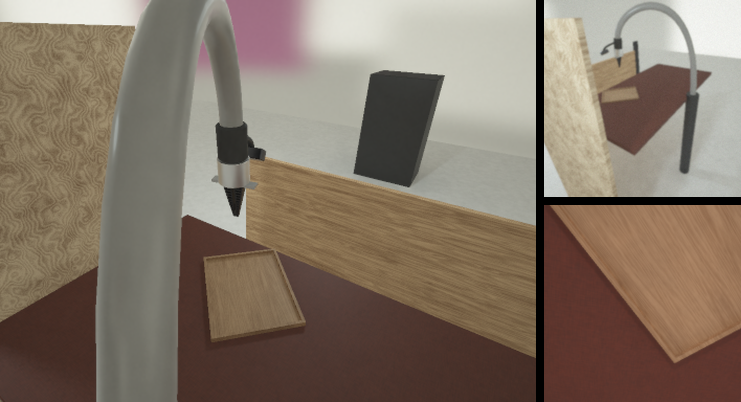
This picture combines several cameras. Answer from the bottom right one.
1. Distance between the tray at pixel (x=681, y=234) and point (x=721, y=367) please
I need it in inches. No need to be exact. Spell it out.
Eight inches
2. please estimate depth for point (x=632, y=277)
I need it in inches. No need to be exact. Spell it out.
Thirteen inches
3. In this picture, how far from the camera is the tray at pixel (x=681, y=234)? I need it in inches. No need to be exact. Spell it out.
Twelve inches
4. which one is more distant point (x=721, y=367) or point (x=707, y=232)
Point (x=721, y=367)
